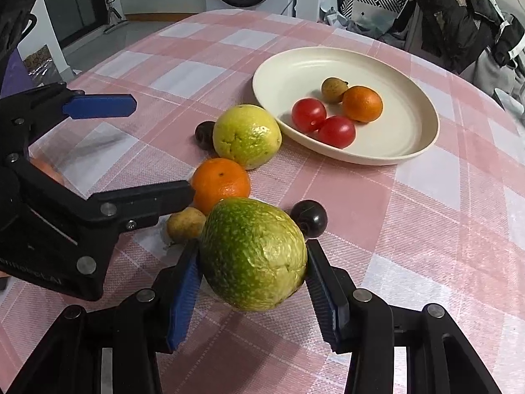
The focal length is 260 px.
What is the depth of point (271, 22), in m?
0.440
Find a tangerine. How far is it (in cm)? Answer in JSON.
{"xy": [218, 178], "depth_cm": 17.2}
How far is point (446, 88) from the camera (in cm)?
31.2
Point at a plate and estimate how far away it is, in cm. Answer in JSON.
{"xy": [407, 127], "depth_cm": 24.1}
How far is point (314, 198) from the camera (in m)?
0.197
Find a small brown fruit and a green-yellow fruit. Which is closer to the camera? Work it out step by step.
Small brown fruit: pixel (332, 89), depth ≈ 24.8 cm
Green-yellow fruit: pixel (246, 135), depth ≈ 18.3 cm
Depths: 18.3 < 24.8
Closer to the camera: green-yellow fruit
